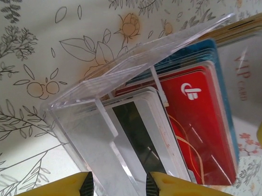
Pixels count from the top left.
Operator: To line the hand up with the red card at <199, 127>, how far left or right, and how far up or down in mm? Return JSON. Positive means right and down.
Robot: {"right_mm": 46, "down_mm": -19}
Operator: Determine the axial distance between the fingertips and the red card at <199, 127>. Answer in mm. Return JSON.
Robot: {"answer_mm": 21}
